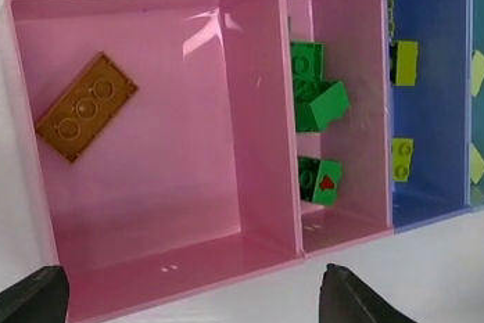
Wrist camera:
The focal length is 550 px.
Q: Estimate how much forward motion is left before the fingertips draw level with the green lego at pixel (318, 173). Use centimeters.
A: 18.5 centimeters
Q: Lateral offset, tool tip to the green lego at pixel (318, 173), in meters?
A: 0.092 meters right
